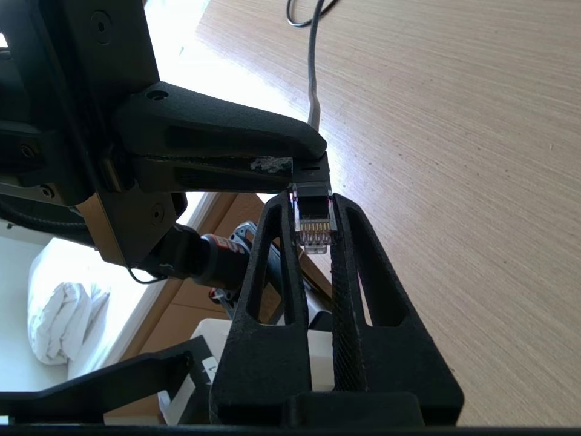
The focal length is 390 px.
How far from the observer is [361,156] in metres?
0.48

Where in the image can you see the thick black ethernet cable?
[315,226]

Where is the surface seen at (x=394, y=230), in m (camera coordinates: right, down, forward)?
(0.109, 0.013, 0.415)

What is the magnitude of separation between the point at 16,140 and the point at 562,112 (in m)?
0.38

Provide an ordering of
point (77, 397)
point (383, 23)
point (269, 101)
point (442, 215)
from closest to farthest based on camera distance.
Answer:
point (77, 397) → point (442, 215) → point (383, 23) → point (269, 101)

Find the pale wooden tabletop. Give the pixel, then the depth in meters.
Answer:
[494, 181], 0.351 meters

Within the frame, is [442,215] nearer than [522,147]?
No

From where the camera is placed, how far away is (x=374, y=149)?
466mm

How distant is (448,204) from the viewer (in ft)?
1.24

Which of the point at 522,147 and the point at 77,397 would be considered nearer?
the point at 77,397

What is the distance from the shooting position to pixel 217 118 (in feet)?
0.44

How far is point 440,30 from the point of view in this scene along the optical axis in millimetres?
440

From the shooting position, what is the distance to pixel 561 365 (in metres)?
0.28

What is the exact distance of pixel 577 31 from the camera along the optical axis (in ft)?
1.10

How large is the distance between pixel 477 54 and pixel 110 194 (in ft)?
1.27

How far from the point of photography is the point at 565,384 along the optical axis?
10.84 inches

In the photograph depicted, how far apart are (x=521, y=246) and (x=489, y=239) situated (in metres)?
0.03

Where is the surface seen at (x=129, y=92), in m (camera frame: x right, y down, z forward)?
(-0.061, -0.047, 0.144)

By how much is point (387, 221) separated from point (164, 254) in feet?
1.14
